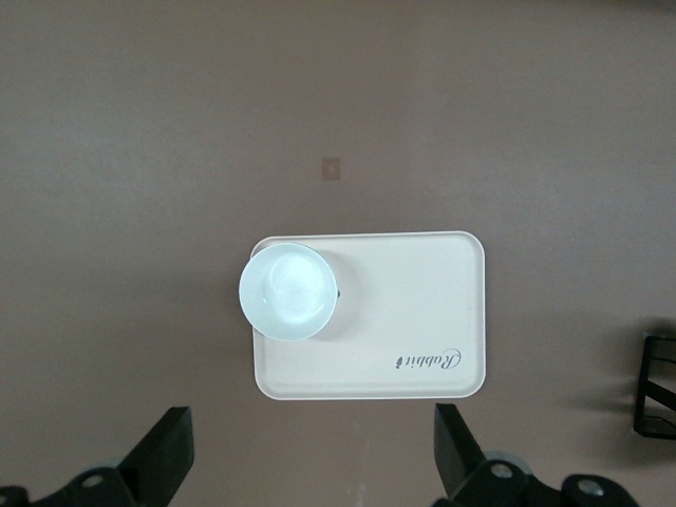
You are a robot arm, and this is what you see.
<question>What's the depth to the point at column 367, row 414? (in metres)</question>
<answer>About 0.554 m from the camera.</answer>
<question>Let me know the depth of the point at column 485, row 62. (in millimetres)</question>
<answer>About 523 mm from the camera.</answer>
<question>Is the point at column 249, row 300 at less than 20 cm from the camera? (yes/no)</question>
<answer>No.</answer>
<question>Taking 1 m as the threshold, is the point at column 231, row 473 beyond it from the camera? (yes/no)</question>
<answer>No.</answer>
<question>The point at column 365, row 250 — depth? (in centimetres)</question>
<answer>Somewhere near 54.1 cm.</answer>
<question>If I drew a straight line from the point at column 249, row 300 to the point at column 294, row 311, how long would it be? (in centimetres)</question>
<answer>I'd say 6.2 cm.</answer>
